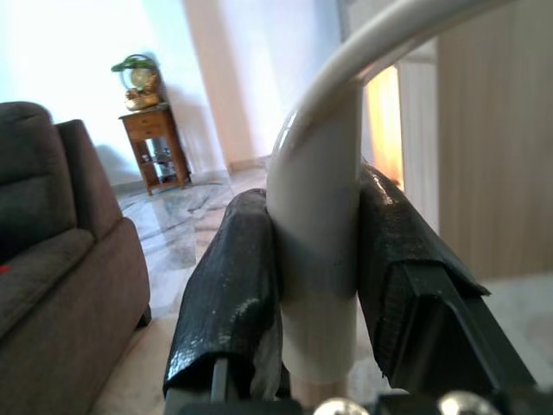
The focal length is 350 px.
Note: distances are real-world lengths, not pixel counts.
Tell me the distance between the spot at pixel (486,50) and the spot at pixel (305,217).
Approx. 1044 mm.

How far does the camera sit from the spot at pixel (282,229)?
Approx. 76 mm.

Which is closer to the camera if you compare the spot at pixel (472,171) and the spot at pixel (368,193)?
The spot at pixel (368,193).

Please report the distance between the lens and the spot at pixel (320,135).
Approx. 67 mm.

Okay, the spot at pixel (305,217) versus the spot at pixel (486,50): which one's closer to the camera?
The spot at pixel (305,217).

At what distance from the camera does the spot at pixel (527,114) appear?
Approx. 941 mm.

